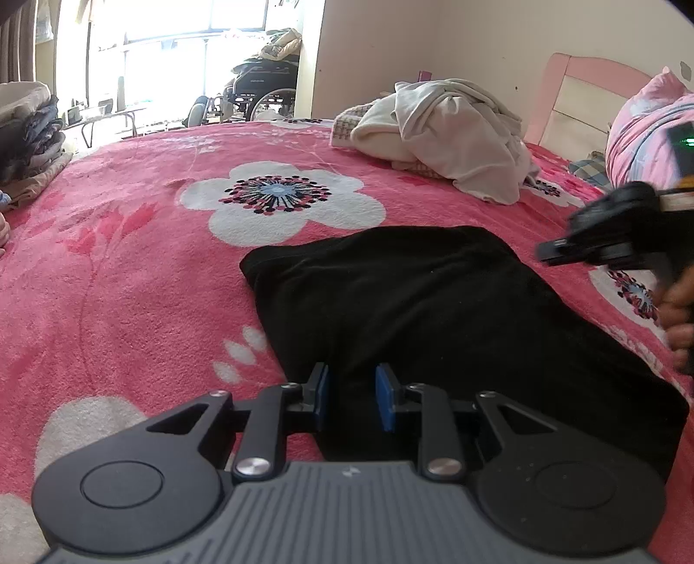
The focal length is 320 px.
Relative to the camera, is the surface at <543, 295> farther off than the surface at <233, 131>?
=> Nope.
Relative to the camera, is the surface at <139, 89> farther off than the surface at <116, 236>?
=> Yep.
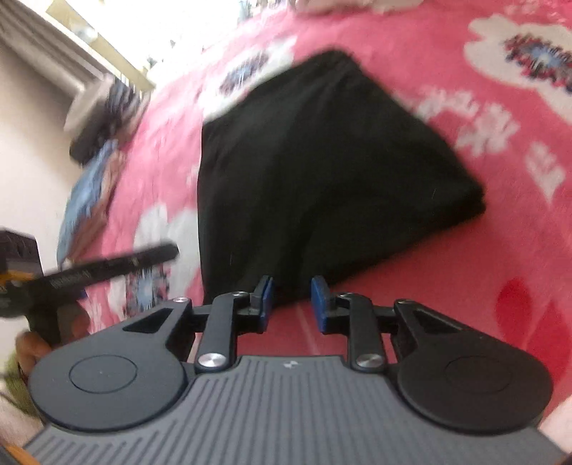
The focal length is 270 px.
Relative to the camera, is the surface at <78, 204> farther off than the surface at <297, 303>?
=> Yep.
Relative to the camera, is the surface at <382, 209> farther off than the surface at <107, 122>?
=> Nope.
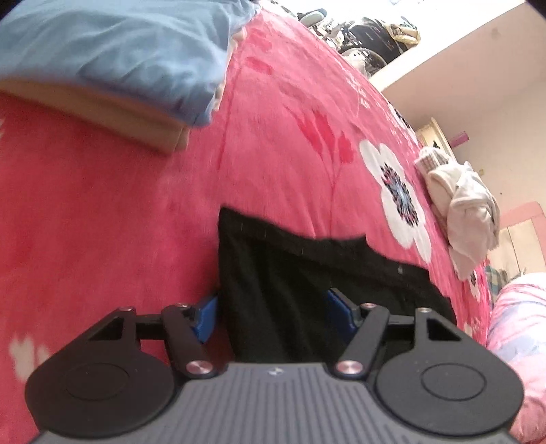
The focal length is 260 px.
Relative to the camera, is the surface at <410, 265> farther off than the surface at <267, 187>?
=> Yep.
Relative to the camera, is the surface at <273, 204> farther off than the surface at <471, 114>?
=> Nope.
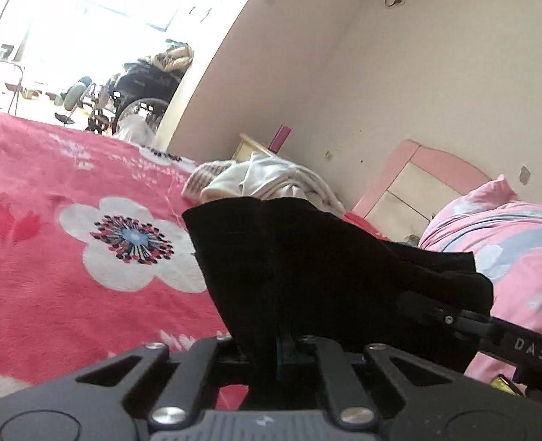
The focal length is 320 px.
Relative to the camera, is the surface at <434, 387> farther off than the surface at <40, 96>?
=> Nope.
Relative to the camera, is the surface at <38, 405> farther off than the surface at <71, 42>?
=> Nope.
